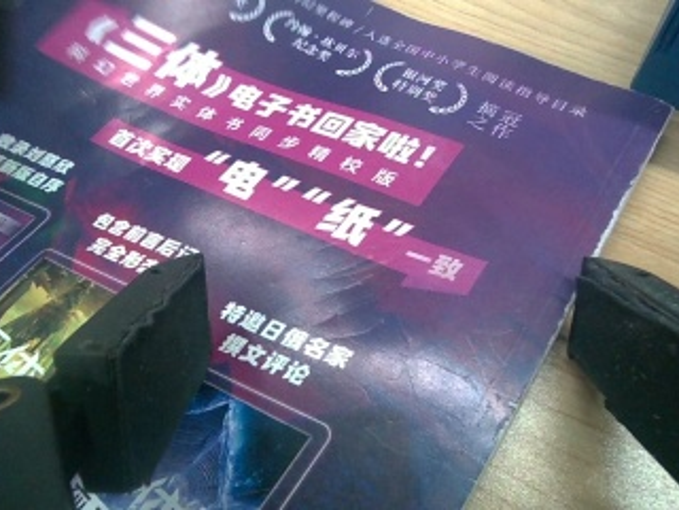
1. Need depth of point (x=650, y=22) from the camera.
It's 6 inches away.
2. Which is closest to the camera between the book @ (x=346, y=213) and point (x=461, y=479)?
It's point (x=461, y=479).
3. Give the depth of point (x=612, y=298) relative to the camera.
Looks like 3 inches.
